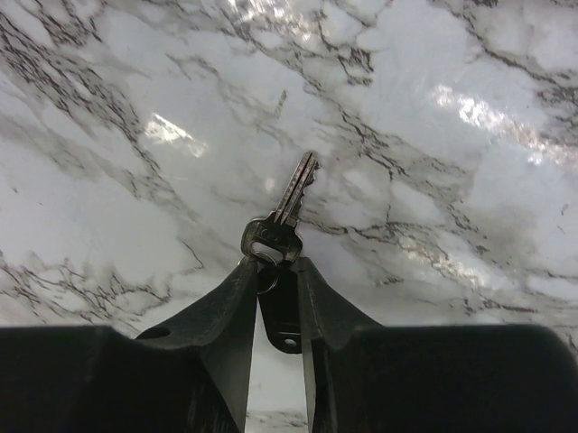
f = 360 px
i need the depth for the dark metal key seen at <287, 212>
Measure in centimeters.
Approximately 14.3 cm
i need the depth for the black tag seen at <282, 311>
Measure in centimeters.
Approximately 15.7 cm
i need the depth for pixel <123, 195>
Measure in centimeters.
Approximately 15.3 cm
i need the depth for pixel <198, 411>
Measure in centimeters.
Approximately 6.4 cm
